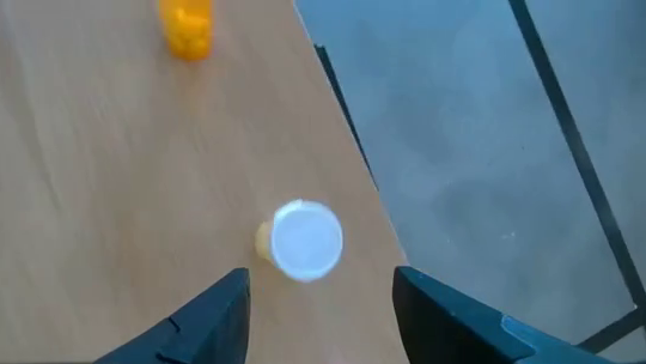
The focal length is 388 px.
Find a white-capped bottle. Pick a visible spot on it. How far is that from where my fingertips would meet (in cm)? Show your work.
Where the fingertips would meet: at (328, 281), depth ~ 10.9 cm
White-capped bottle: at (306, 240), depth ~ 13.4 cm
Forward = object depth - fingertip depth = 13.4 - 10.9 = 2.5 cm
Right of the fingertips ~ -0.5 cm
Down from the fingertips ~ -1.0 cm
Distance = sqrt(forward**2 + right**2 + down**2) = sqrt(2.5**2 + (-0.5)**2 + (-1.0)**2) = 2.7 cm
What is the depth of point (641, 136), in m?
1.556
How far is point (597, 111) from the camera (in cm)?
151.1
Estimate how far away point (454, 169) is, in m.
1.348
